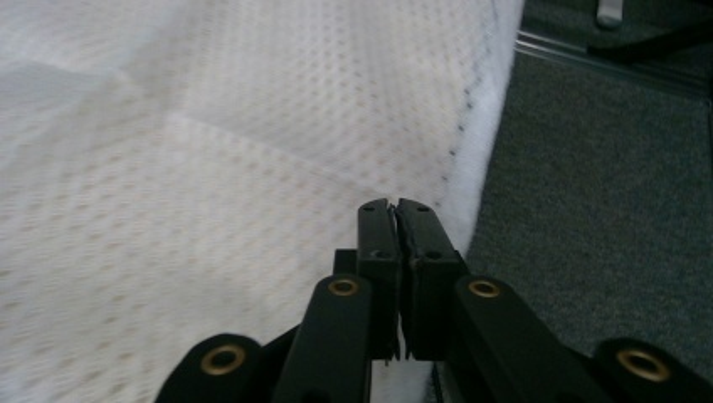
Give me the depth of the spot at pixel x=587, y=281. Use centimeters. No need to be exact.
Roughly 77 centimeters.
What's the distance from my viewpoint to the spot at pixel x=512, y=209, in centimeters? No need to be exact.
Roughly 83 centimeters.
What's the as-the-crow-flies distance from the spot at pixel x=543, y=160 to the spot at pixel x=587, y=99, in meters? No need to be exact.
Roughly 0.24 meters.
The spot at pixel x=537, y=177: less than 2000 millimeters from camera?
Yep.
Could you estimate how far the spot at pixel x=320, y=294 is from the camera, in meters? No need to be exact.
Roughly 0.07 meters.
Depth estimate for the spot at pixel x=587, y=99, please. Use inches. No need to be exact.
Roughly 37 inches.
